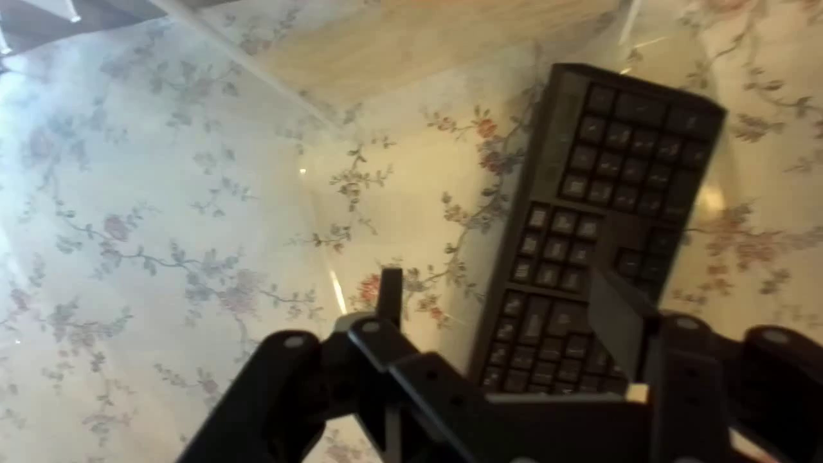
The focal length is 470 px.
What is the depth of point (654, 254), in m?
0.321
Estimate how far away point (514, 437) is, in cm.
7.5
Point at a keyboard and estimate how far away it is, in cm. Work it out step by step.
Position in the image: (624, 136)
Opposite edges: (508, 220), (671, 264)
Apparent size = sqrt((671 - 508)^2 + (264 - 220)^2) = 169 px
Actual size ≈ 11.3 cm
Depth = focal length * actual size / apparent size = 470 * 11.3 / 169 = 31.4 cm
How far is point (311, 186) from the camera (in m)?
0.389
